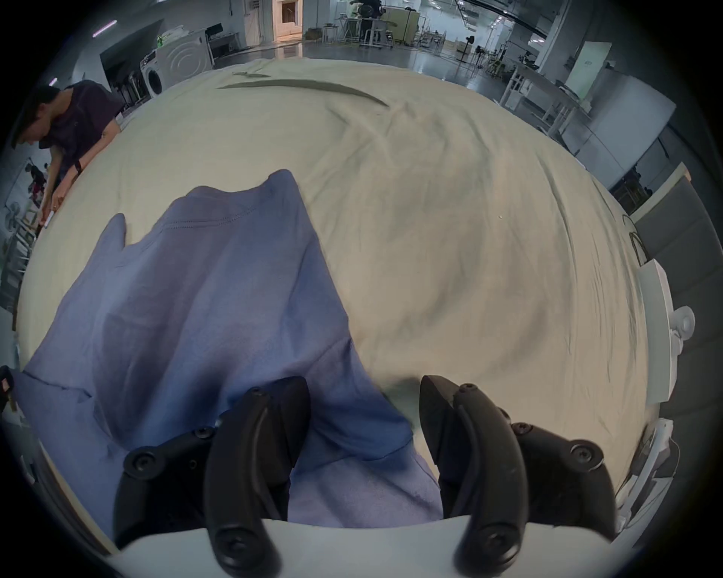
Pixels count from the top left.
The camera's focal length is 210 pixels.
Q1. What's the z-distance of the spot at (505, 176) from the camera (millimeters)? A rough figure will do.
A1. About 170 millimetres

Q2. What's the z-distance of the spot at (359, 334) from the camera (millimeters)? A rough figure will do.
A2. About 103 millimetres

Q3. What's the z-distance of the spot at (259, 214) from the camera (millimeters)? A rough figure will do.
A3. About 122 millimetres

